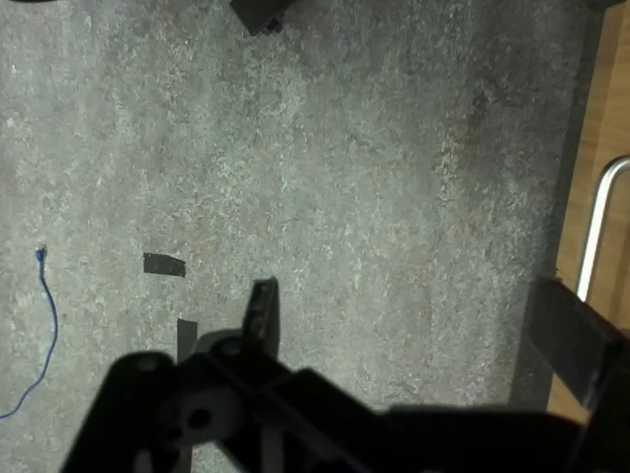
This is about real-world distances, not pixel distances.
Can you measure the point at (x=352, y=277) to the point at (x=203, y=261)?
Answer:
Estimated: 341 millimetres.
Find the distance between the point at (x=622, y=337) and the camera.
Answer:
The depth is 123 millimetres.
The point at (x=615, y=278) vs the point at (x=58, y=287): is the first one nearer the camera?
Answer:
yes
